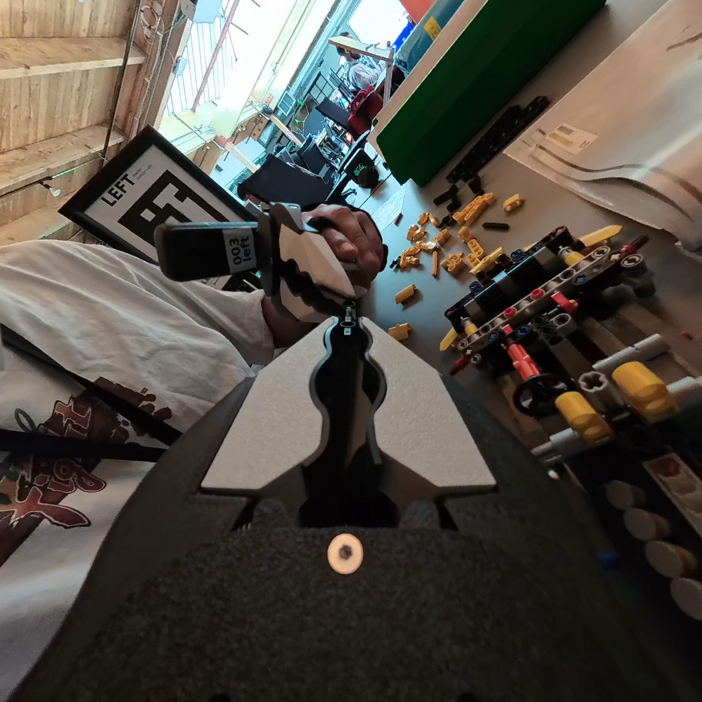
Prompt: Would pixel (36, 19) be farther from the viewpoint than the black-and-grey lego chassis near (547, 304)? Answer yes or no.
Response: Yes

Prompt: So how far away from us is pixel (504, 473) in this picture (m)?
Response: 0.067 m

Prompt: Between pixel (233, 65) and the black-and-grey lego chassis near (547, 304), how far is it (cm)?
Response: 677.2 cm

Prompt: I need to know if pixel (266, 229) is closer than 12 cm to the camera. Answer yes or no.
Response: No

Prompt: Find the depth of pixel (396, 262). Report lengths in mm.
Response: 379 mm

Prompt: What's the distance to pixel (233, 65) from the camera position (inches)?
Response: 186.7 in

